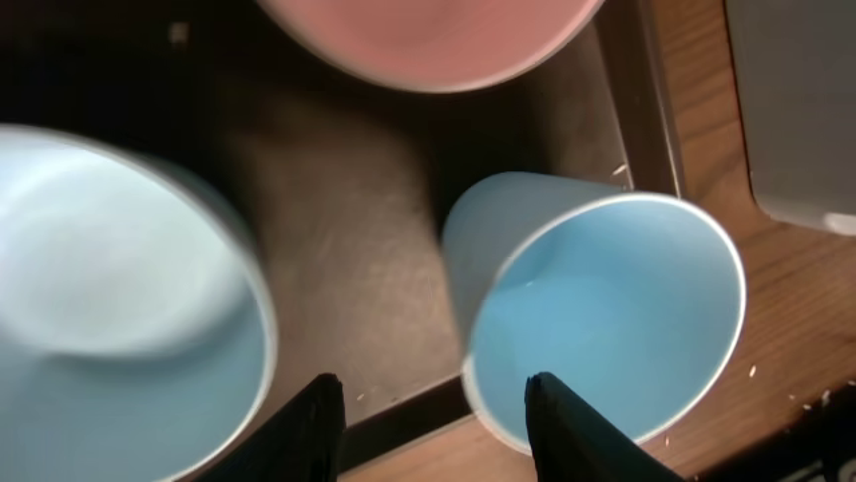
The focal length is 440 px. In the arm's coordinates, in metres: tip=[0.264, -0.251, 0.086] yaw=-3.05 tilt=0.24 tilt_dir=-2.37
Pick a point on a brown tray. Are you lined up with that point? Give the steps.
Brown tray: at (343, 159)
Spot straight below the gripper: (389, 258)
Offset right in the image ≈ -0.017 m
Offset up in the image ≈ 0.041 m
Image right, in the arm's axes = (cos(yaw), sin(yaw)) = (cos(-3.05), sin(-3.05)) = (-0.996, -0.091)
Image up, in the arm's axes = (-sin(yaw), cos(yaw)) = (0.091, -0.996)
Move = offset right * image right + offset up * image up = -0.017 * (-0.996, -0.091) + 0.041 * (0.091, -0.996) = (0.021, -0.039) m
Target = tip + move = (0.264, -0.251) + (0.021, -0.039) = (0.285, -0.290) m
Distance to move = sqrt(0.021^2 + (-0.039)^2) = 0.044 m
Lined up (within 0.02 m)? 0.044 >= 0.02, so no
